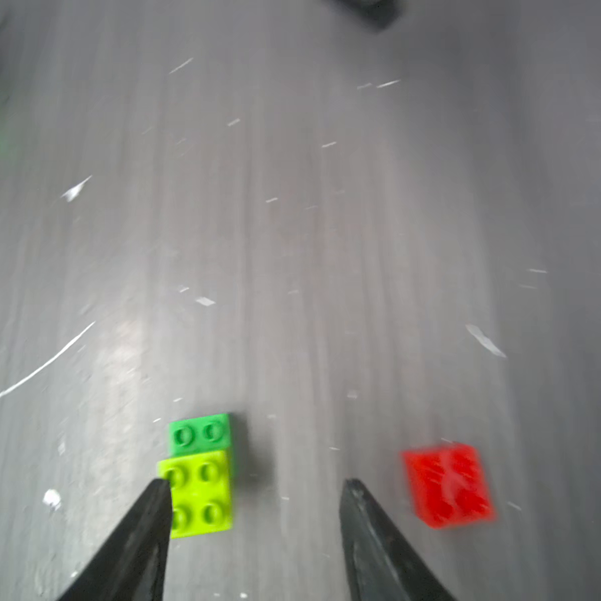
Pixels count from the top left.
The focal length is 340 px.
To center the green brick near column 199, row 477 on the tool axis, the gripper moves 3.2 centimeters to the left and 5.0 centimeters down.
